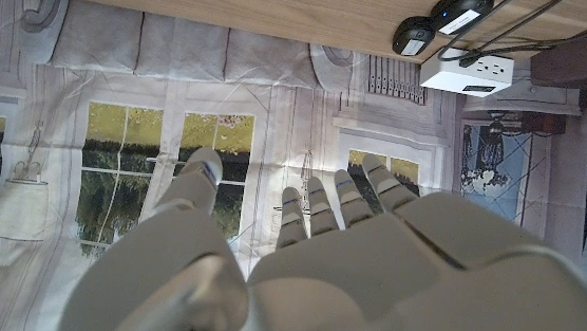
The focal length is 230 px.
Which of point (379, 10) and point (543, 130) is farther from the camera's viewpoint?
point (543, 130)

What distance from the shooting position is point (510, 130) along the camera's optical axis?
49.7 cm

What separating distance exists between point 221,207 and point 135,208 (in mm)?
168

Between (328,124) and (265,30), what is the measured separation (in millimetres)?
218

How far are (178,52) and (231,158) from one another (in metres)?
0.235

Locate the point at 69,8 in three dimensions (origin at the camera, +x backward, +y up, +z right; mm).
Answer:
(-498, 298, -467)

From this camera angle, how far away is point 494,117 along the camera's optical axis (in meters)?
0.508

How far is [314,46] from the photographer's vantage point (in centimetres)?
50.4

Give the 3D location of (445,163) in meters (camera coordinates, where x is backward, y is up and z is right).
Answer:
(-0.499, 0.003, 0.321)

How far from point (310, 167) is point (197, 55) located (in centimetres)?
31.4

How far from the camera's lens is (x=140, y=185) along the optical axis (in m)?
0.453

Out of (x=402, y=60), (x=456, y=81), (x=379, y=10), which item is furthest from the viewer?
(x=402, y=60)

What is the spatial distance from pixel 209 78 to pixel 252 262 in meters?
0.341

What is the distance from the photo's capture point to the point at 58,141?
0.473m

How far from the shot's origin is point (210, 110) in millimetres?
477

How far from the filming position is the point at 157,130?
477 millimetres

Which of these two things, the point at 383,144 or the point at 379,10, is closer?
the point at 379,10

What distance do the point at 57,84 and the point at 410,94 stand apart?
745mm

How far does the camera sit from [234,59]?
0.485 m

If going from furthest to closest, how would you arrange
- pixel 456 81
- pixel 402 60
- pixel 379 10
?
pixel 402 60
pixel 456 81
pixel 379 10

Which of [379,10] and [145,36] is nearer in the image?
[379,10]

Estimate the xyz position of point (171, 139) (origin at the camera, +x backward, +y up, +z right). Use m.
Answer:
(-0.473, 0.048, -0.245)

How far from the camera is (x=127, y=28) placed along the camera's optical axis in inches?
19.49
